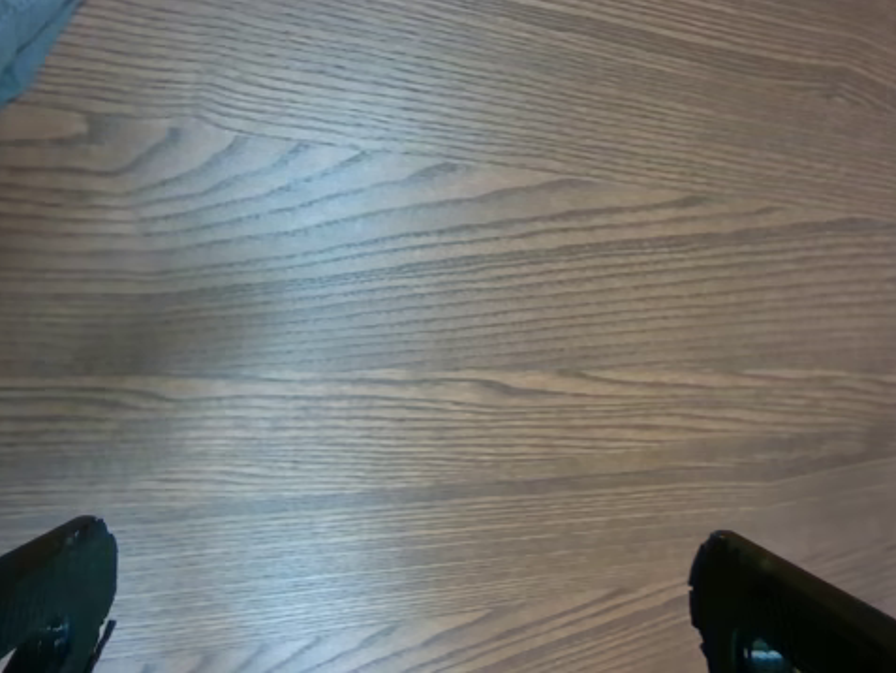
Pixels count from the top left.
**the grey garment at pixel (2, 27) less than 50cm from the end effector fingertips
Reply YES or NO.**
YES

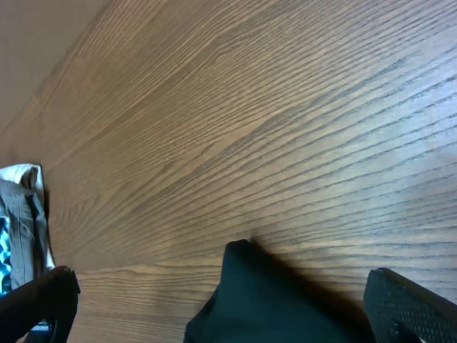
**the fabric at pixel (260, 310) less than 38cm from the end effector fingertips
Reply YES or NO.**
YES

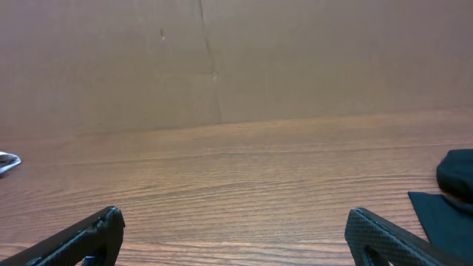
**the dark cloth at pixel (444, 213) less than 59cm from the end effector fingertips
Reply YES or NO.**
YES

